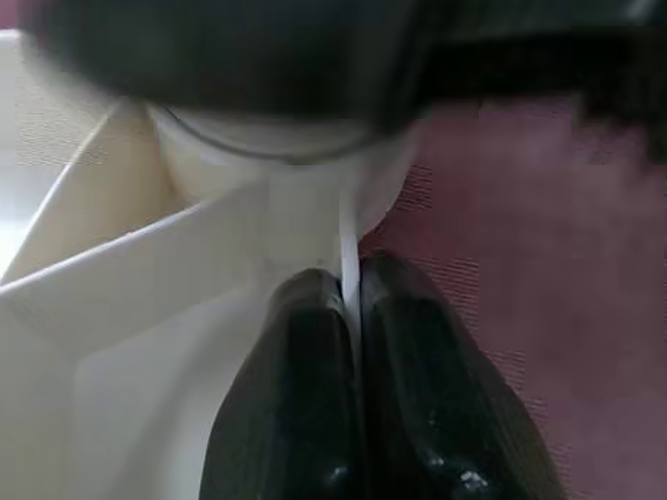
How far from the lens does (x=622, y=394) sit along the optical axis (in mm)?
135

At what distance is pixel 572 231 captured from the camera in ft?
0.50

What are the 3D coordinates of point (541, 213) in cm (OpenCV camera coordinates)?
(5.3, -0.9, 15.3)

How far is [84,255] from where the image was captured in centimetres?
12.0

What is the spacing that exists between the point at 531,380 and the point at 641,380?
2.5cm

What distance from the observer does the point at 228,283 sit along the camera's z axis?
0.14 meters

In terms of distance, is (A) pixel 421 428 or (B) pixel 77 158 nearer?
(A) pixel 421 428

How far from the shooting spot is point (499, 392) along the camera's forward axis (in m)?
0.07

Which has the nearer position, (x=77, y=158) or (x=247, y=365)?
(x=247, y=365)

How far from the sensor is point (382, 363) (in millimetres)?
67

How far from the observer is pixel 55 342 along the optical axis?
13.6 cm

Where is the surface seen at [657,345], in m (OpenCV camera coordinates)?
(0.074, 0.022, 0.140)

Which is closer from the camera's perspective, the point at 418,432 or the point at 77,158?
the point at 418,432

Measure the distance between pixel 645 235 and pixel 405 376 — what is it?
114mm

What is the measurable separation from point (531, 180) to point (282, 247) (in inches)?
2.69

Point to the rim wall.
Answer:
[121, 277]

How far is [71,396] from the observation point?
139 millimetres

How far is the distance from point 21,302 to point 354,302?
8.0 centimetres
